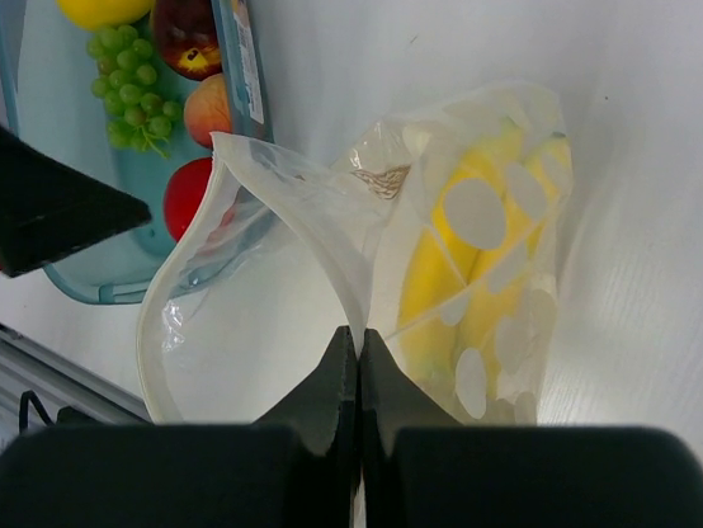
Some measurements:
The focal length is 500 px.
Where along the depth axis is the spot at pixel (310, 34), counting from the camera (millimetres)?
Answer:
422 mm
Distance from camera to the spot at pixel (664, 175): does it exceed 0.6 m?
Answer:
No
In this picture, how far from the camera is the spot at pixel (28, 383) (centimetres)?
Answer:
60.5 cm
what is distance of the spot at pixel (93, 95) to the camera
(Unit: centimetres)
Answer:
51.7 cm
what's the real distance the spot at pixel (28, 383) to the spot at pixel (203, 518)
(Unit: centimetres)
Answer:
70.4 cm
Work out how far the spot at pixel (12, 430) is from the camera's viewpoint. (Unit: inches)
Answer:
24.6 in
